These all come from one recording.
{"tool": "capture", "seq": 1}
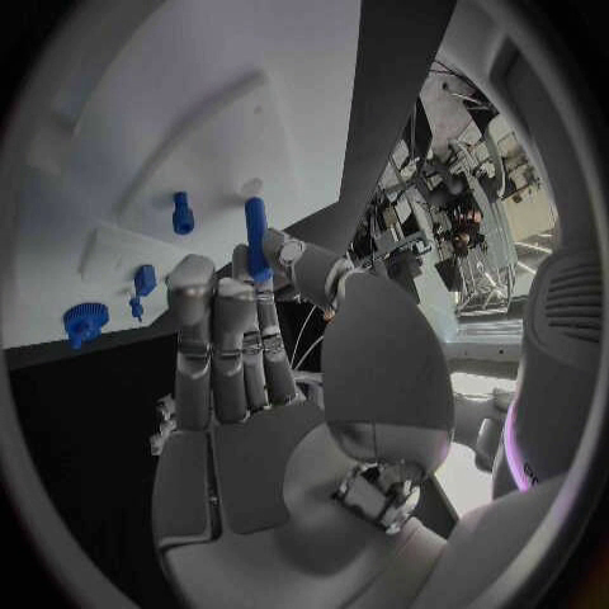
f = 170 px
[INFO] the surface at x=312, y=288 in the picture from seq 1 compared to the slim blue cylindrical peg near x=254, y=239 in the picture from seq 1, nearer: The surface at x=312, y=288 in the picture from seq 1
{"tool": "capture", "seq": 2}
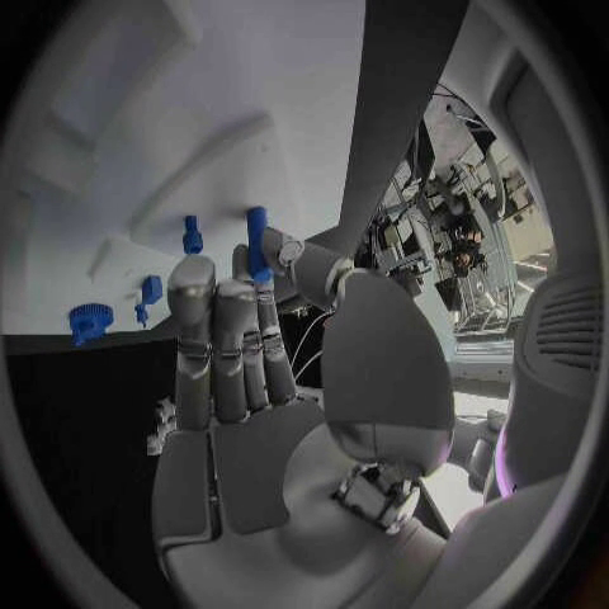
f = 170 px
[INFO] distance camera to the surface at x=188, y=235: 9.3 cm
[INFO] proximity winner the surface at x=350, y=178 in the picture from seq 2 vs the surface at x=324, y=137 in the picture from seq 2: The surface at x=324, y=137 in the picture from seq 2
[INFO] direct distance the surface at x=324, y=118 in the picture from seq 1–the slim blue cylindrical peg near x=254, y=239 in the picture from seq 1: 8.6 cm
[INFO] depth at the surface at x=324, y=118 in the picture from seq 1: 8.8 cm
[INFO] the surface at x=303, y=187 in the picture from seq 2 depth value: 13.1 cm
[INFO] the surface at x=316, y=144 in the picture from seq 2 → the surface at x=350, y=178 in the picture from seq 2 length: 6.7 cm
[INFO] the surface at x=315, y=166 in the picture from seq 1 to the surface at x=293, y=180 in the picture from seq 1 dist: 2.2 cm
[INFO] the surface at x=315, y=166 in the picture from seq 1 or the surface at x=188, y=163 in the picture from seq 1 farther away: The surface at x=315, y=166 in the picture from seq 1
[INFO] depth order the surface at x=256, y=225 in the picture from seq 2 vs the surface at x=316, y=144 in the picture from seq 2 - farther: The surface at x=256, y=225 in the picture from seq 2
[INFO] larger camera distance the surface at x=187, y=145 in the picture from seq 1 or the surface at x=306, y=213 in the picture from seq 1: The surface at x=306, y=213 in the picture from seq 1
